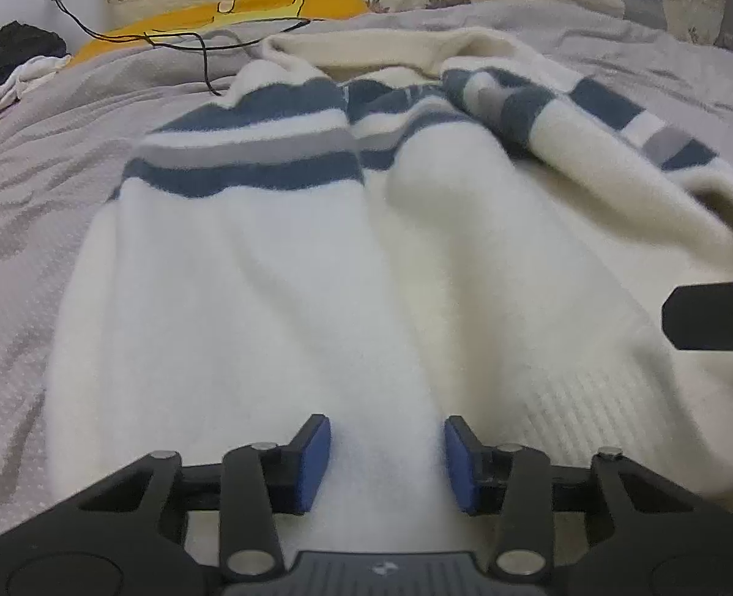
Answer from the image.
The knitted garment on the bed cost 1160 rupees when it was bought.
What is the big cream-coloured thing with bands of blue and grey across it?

A knitted sweater

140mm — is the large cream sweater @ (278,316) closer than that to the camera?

No

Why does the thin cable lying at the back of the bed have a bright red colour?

The cable at the back is actually black, not red.

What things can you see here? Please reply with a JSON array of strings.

["knitted garment", "bedding", "thin cable", "yellow item", "robot gripper"]

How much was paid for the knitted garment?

1160 rupees

